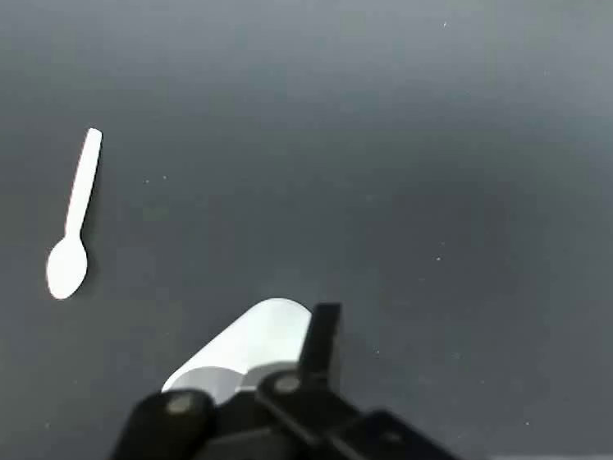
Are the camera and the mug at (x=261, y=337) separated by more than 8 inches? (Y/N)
Y
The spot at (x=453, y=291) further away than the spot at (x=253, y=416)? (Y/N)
Y
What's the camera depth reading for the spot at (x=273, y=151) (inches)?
approximately 18.7 inches
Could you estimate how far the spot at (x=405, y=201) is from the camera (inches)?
approximately 18.0 inches
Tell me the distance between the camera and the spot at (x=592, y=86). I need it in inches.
approximately 15.8 inches
